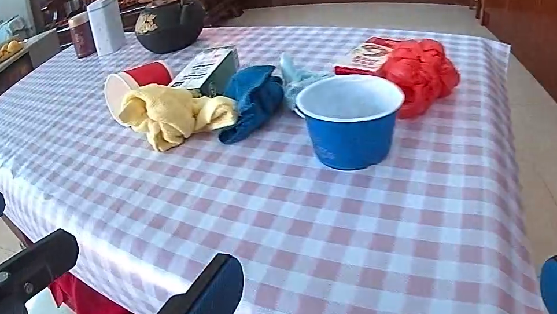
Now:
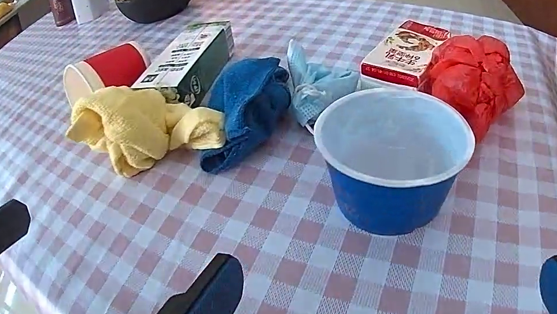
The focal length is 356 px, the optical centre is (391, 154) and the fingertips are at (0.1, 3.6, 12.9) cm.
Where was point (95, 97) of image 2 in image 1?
[141, 89]
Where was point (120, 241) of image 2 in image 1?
[155, 188]
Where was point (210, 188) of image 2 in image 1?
[225, 152]
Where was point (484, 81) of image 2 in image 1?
[422, 69]
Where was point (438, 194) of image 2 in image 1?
[380, 132]
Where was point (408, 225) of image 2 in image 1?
[359, 155]
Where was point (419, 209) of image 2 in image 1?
[364, 139]
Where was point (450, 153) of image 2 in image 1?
[388, 105]
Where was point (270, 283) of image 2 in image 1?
[265, 200]
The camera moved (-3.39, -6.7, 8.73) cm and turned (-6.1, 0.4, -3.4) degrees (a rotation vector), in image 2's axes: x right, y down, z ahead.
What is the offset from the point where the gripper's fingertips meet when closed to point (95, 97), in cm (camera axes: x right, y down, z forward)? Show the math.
In image 1: (141, 89)
Lens distortion: too large to triangulate
Estimated depth ≈ 18.1 cm
Right of the camera ≈ -20.6 cm
Down from the camera ≈ -3.9 cm
Offset = (right, down, depth) − fingertips = (-20.6, -3.9, 18.1) − (0.1, 3.6, 12.9) = (-20.7, -7.5, 5.2) cm
Would the fingertips close on that exact spot? no
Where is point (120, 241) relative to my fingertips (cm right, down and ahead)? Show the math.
In image 1: (155, 188)
Lens distortion: too large to triangulate
Estimated depth ≈ 17.7 cm
Right of the camera ≈ -17.7 cm
Down from the camera ≈ 5.7 cm
Offset = (right, down, depth) − fingertips = (-17.7, 5.7, 17.7) − (0.1, 3.6, 12.9) = (-17.8, 2.1, 4.8) cm
Would the fingertips close on that exact spot? no
